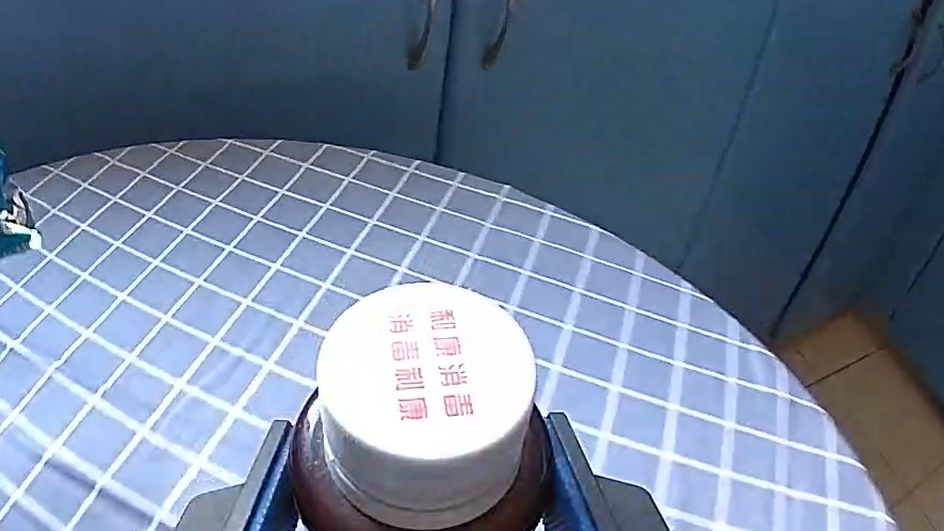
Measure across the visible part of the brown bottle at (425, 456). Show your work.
True size: about 4.1 cm
Edge pixels: (291, 456), (548, 456)
Apparent size = 548 - 291 = 257 px
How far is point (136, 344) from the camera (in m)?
0.259
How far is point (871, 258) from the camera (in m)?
1.093
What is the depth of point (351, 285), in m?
0.299
